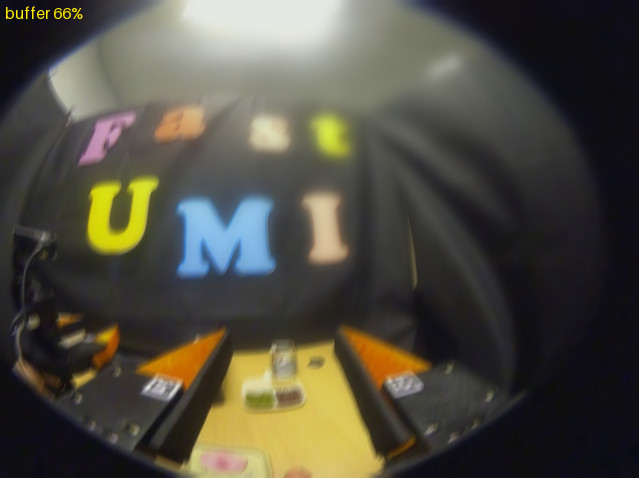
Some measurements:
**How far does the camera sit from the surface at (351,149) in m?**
0.960 m.

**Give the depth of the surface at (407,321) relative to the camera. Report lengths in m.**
0.853 m.

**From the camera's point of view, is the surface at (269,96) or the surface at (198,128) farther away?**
The surface at (269,96).

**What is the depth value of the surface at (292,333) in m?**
0.701 m.

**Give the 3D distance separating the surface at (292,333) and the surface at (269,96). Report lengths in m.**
1.263 m.

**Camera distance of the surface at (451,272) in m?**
0.727 m.

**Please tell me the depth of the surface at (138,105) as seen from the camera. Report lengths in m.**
0.574 m.

